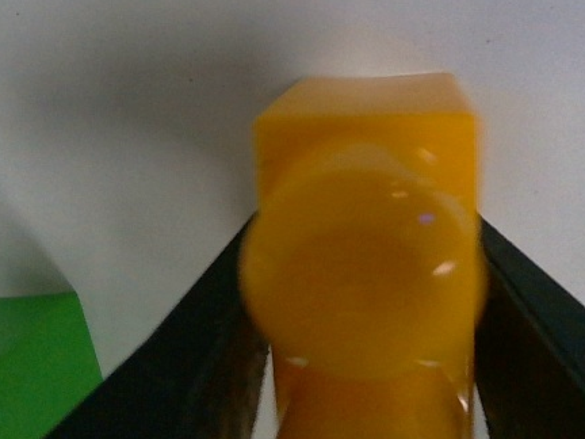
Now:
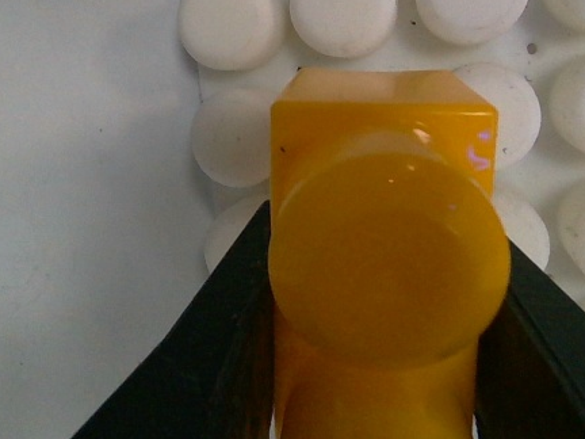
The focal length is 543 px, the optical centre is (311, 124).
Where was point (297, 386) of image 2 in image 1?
on the gripper
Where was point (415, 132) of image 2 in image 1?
moved
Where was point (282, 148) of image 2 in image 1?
moved
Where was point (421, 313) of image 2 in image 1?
moved
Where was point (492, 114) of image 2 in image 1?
moved
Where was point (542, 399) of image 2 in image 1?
on the gripper
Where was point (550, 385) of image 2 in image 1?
on the gripper
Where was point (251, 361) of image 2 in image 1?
on the gripper
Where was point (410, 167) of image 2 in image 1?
moved
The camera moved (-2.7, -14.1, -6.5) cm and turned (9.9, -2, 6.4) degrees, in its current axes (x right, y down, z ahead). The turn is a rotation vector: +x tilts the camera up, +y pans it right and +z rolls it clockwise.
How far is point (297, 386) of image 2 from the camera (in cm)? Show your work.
Same point in image 1: it moves with the camera, so can't triangulate
Estimated depth ≈ 7.4 cm
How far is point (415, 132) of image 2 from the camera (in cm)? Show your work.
Same point in image 1: it moved, so can't triangulate
Estimated depth ≈ 7.5 cm
